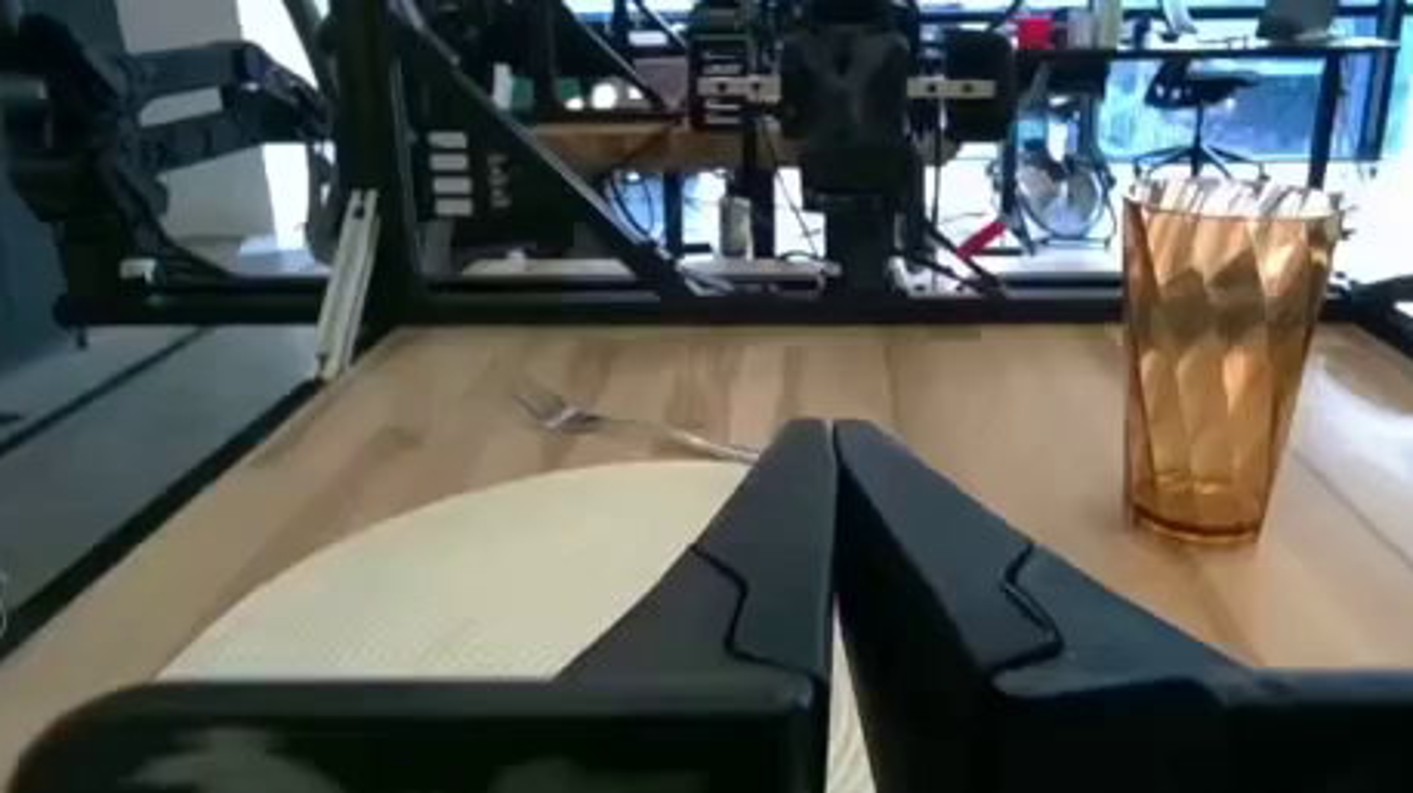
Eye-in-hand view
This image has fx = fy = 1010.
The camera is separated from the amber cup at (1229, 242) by 0.413 meters.
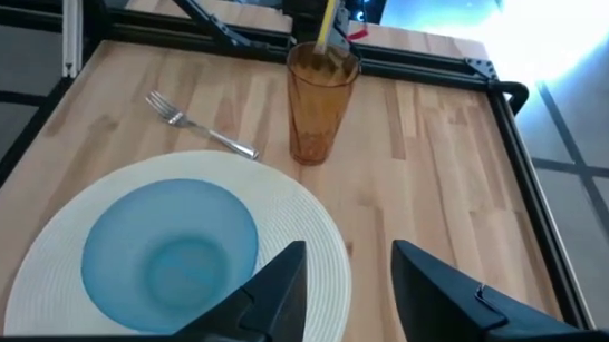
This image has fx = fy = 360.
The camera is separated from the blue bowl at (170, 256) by 0.433 meters.
